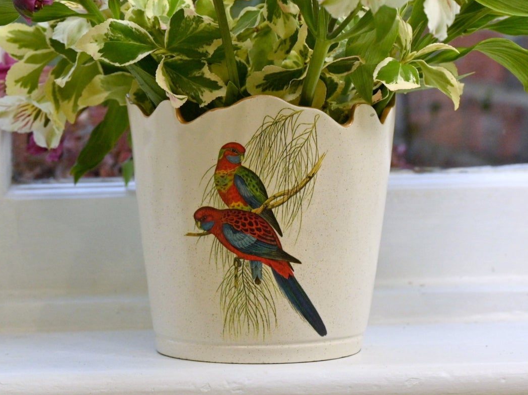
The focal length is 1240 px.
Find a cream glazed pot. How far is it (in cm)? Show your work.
Pixel: (244, 223)
Opposite edges: (255, 361), (266, 97)
Apparent size = √((266 - 255)² + (361 - 97)²) = 264 px
Physical size ≈ 16.1 cm
Distance = focal length × physical size / apparent size = 1240 × 16.1 / 264 = 75.6 cm
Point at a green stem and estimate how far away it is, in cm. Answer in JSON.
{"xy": [222, 22], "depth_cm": 74.4}
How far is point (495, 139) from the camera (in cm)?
98.8
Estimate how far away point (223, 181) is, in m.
0.752
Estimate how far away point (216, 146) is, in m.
0.754
